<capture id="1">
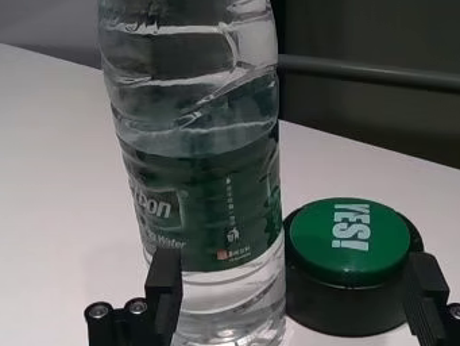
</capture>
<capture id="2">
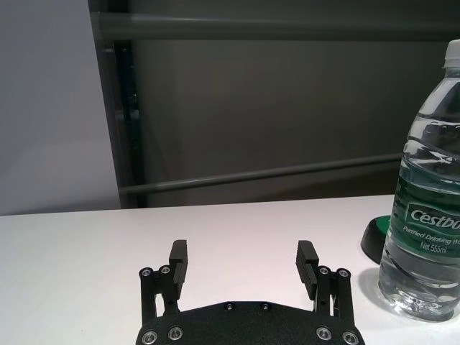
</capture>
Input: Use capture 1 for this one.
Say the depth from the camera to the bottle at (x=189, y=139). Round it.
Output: approx. 0.18 m
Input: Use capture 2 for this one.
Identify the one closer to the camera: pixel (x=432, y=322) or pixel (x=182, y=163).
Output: pixel (x=432, y=322)
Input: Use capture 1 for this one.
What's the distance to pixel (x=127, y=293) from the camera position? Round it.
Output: approx. 0.30 m
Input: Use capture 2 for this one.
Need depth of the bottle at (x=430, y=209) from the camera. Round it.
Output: approx. 0.22 m
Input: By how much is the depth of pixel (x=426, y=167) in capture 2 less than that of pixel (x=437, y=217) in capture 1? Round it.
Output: 0.12 m
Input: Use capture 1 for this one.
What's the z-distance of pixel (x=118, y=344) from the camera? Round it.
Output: approx. 0.14 m
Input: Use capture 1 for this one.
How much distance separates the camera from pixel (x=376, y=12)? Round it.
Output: approx. 0.82 m
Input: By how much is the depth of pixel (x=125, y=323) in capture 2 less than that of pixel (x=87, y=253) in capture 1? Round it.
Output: 0.09 m
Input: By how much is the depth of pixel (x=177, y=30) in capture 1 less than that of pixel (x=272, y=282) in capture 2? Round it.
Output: 0.13 m
